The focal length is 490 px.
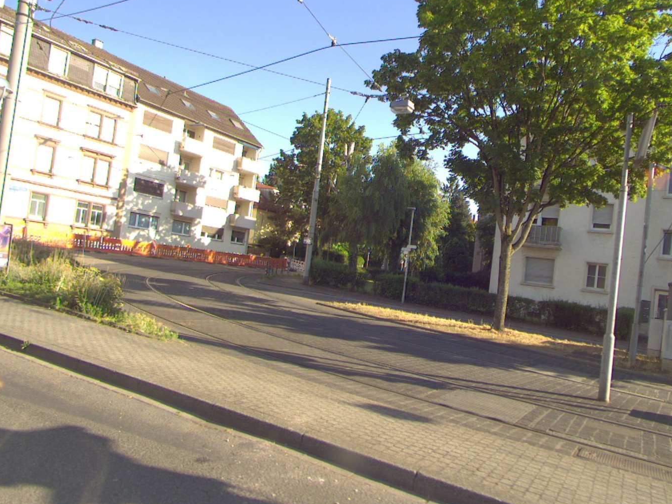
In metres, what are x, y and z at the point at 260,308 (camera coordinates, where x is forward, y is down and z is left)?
(14.83, 1.62, 2.19)

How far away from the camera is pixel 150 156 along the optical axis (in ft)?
143

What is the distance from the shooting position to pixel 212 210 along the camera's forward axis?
4909 cm

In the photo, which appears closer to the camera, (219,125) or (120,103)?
(120,103)

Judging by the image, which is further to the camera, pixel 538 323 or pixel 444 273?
pixel 444 273

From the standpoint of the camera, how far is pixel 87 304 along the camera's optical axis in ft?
28.8

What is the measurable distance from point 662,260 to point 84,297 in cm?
2393

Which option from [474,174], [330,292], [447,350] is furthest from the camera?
[330,292]

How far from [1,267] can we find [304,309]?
26.6 feet

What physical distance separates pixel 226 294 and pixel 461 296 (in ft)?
35.2

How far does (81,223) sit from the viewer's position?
39689 millimetres

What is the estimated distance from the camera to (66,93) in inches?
1495

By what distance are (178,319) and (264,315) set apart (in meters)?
2.84

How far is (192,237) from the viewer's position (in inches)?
1861

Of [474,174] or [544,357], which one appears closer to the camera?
[544,357]

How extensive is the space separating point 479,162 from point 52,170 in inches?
1281

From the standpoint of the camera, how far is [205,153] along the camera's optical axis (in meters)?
46.6

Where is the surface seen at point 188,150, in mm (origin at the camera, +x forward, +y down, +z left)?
(45177, -8652, 12841)

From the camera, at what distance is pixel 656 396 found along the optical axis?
8.56 meters

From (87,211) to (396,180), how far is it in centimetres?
2507

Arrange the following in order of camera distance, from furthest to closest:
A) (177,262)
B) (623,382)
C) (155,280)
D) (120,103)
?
(120,103) > (177,262) > (155,280) > (623,382)

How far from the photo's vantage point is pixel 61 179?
38.1 metres

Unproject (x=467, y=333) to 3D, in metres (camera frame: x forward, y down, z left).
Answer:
(13.97, 2.29, -3.84)
